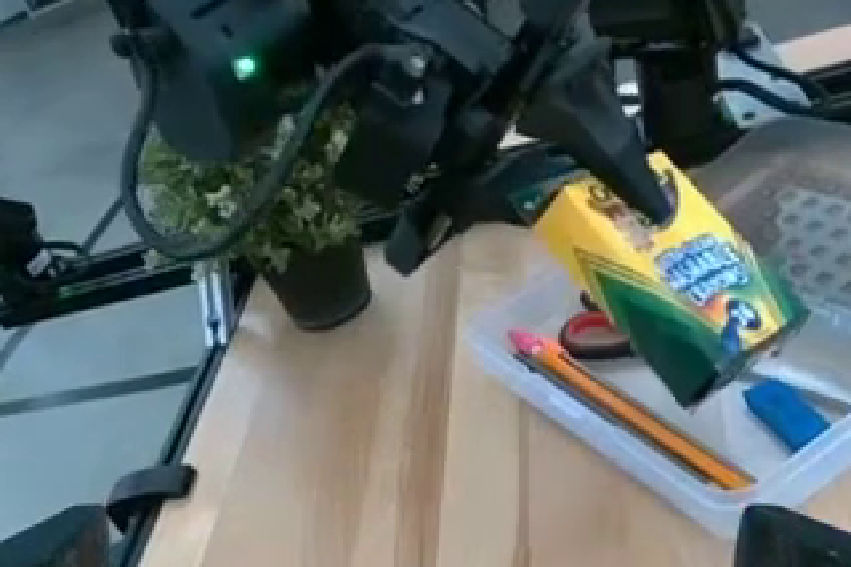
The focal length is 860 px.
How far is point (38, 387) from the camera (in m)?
2.37
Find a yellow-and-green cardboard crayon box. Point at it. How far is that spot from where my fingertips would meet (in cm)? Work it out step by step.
Where the fingertips would meet: pixel (421, 537), depth ≈ 10.9 cm
Yellow-and-green cardboard crayon box: pixel (674, 278), depth ≈ 34.3 cm
Forward = object depth - fingertip depth = 34.3 - 10.9 = 23.4 cm
Right of the fingertips ≈ 12.4 cm
Down from the fingertips ≈ -6.3 cm
Straight-line distance = √(forward² + right² + down²) = √(23.4² + 12.4² + (-6.3)²) = 27.2 cm
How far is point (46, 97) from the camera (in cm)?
441.2
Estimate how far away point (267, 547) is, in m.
0.48
